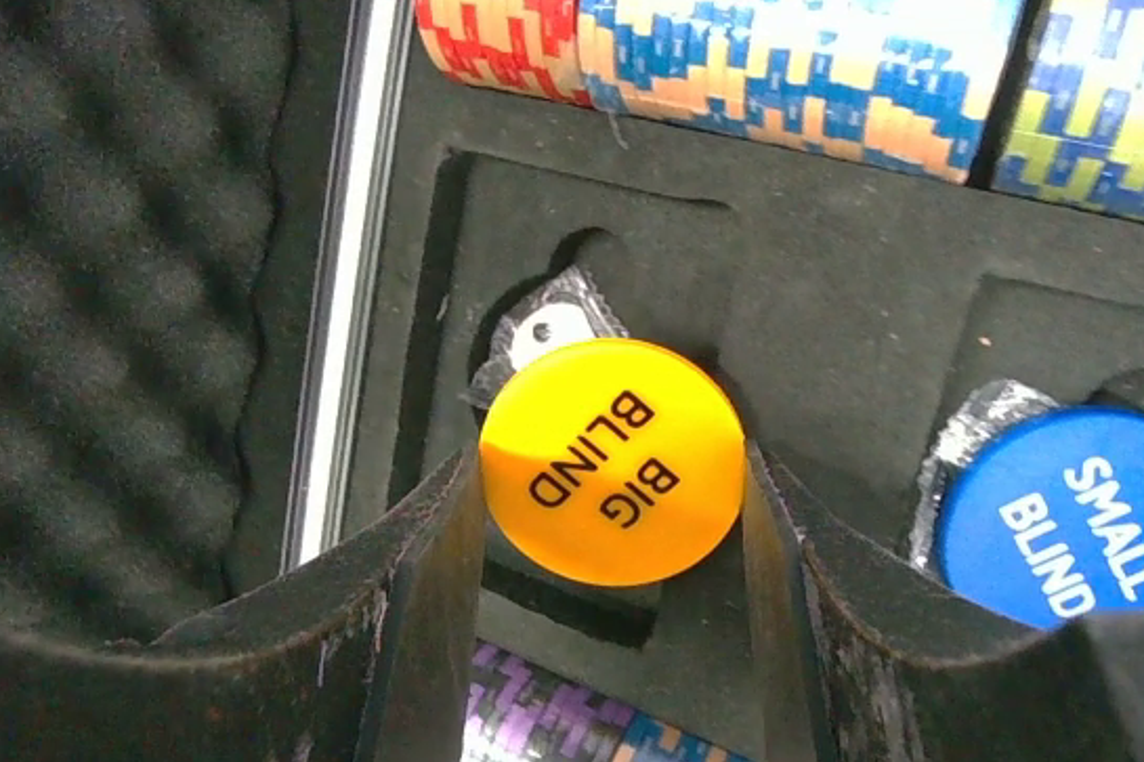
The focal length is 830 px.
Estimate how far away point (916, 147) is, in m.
0.129
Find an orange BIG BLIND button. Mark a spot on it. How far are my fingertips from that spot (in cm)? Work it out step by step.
Where the fingertips would meet: pixel (618, 468), depth ≈ 14.9 cm
Orange BIG BLIND button: pixel (611, 443), depth ≈ 14.6 cm
Forward = object depth - fingertip depth = 14.6 - 14.9 = -0.3 cm
Right of the fingertips ≈ -0.1 cm
Down from the fingertips ≈ -0.5 cm
Straight-line distance = √(forward² + right² + down²) = √((-0.3)² + (-0.1)² + (-0.5)²) = 0.6 cm
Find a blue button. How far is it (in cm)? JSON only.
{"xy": [1092, 511], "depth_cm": 14.2}
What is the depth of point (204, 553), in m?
0.196
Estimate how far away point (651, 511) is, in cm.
15.0
